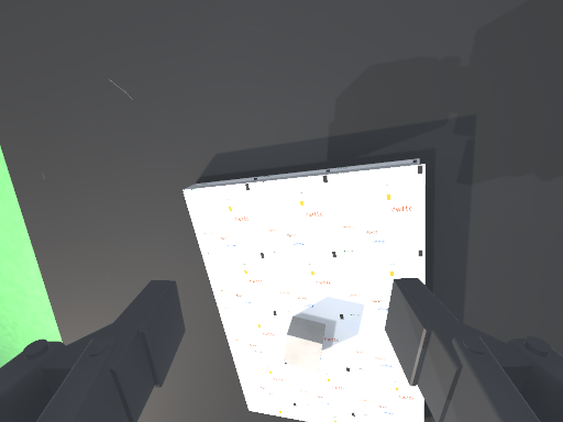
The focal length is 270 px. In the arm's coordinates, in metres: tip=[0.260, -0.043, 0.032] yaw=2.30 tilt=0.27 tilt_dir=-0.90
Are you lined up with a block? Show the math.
Block: pixel (305, 343)
Where the gripper would land: (319, 214)
Gap right in the picture ≈ -0.005 m
Gap up in the picture ≈ -0.095 m
Picture right, in the arm's axes = (cos(yaw), sin(yaw)) = (cos(2.30), sin(2.30)) = (-0.666, 0.746)
Picture up, in the arm's axes = (-sin(yaw), cos(yaw)) = (-0.746, -0.666)
Move = gap right × picture right + gap up × picture up = -0.005 × (-0.666, 0.746) + (-0.095) × (-0.746, -0.666) = (0.074, 0.060) m
Target = tip + move = (0.260, -0.043) + (0.074, 0.060) = (0.334, 0.017) m
Length of the move = √(0.074² + 0.060²) = 0.095 m
Lined up (within 0.02 m)? 0.095 ≥ 0.02, so no
